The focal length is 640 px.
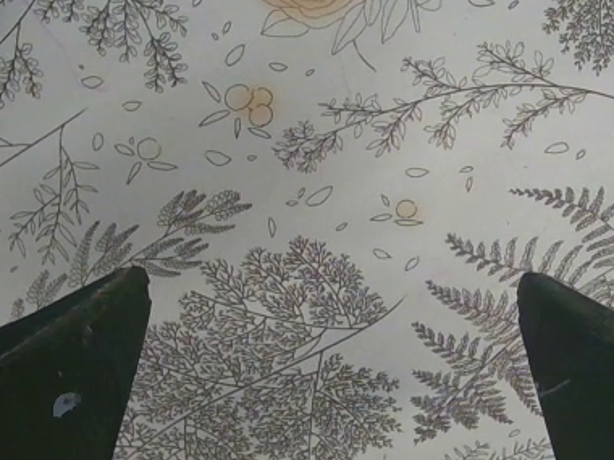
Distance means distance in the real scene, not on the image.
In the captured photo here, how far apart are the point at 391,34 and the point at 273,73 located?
4.2cm

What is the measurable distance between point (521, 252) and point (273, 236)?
0.306 feet

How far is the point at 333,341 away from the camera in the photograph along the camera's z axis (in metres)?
0.247

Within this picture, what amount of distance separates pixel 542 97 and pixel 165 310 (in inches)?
6.26

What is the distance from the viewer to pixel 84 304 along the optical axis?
0.119 m

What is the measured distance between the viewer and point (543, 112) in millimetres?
220

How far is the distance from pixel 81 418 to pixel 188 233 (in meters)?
0.124

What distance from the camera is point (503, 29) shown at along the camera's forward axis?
0.695 ft

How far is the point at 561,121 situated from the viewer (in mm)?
221

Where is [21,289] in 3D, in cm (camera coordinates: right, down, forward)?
(-10.6, 2.2, 24.2)

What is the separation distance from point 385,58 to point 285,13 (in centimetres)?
3.7

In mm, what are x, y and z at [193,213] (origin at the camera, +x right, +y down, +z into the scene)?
(-41, -6, 232)

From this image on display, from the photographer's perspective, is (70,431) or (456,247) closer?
(70,431)

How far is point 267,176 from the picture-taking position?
0.228m

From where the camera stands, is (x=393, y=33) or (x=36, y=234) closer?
(x=393, y=33)

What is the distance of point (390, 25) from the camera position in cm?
21.2

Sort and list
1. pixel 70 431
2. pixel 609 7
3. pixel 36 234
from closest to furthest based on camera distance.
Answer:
pixel 70 431
pixel 609 7
pixel 36 234

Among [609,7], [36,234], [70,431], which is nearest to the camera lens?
[70,431]

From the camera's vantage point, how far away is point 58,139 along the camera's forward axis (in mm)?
225

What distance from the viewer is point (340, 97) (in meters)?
0.220

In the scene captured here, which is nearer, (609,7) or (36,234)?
(609,7)

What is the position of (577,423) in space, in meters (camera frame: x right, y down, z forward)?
(0.049, 0.035, 0.113)

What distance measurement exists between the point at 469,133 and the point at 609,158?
5.4cm
